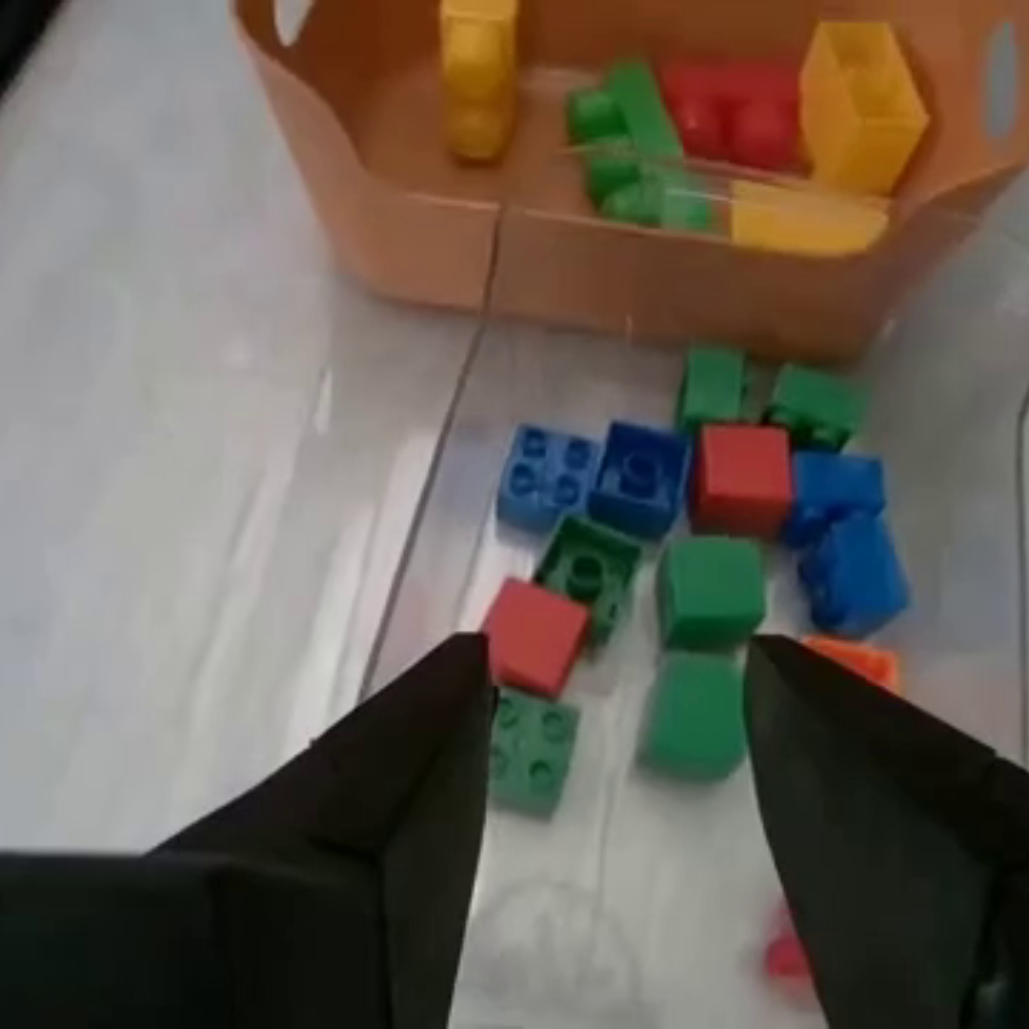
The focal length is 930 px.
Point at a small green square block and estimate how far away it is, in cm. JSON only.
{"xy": [693, 733], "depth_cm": 28.6}
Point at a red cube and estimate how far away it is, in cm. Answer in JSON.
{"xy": [535, 624], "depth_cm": 30.1}
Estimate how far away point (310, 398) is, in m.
0.374
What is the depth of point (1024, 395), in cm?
38.4
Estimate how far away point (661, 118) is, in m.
0.420
